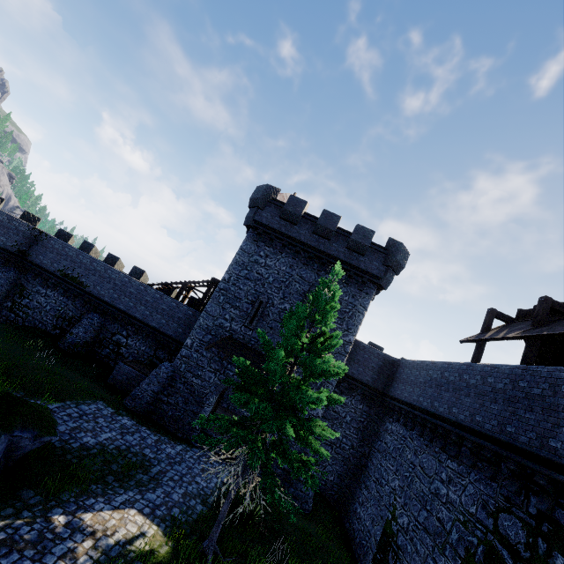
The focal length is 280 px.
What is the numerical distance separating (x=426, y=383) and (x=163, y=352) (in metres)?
18.2

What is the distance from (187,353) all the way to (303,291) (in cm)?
862

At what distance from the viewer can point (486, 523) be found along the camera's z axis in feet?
28.6

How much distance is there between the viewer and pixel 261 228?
1984 cm

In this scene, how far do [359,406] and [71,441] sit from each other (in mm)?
16644

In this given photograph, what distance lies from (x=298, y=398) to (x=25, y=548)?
740cm

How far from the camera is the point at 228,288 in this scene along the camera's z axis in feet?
63.1

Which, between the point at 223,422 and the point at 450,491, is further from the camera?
the point at 450,491

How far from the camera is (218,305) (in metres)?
19.0

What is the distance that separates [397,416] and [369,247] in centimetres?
1080

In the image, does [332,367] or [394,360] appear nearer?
[332,367]

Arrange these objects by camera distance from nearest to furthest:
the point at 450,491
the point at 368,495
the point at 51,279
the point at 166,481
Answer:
the point at 450,491
the point at 166,481
the point at 368,495
the point at 51,279

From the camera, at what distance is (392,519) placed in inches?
520

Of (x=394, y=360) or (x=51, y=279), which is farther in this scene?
(x=51, y=279)

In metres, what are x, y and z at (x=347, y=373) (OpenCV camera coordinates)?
(4.67, 6.49, 20.06)

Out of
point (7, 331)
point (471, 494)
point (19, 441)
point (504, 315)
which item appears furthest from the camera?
point (7, 331)

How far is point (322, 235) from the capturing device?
19312 mm

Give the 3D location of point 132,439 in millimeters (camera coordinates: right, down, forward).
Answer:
(-7217, 7600, 13625)

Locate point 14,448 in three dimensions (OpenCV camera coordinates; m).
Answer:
(-7.72, 4.82, 8.14)

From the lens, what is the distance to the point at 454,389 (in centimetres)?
1246

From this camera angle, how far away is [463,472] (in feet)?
34.4

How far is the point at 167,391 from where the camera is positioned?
57.2 ft

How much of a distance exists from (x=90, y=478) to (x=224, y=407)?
49.7 feet
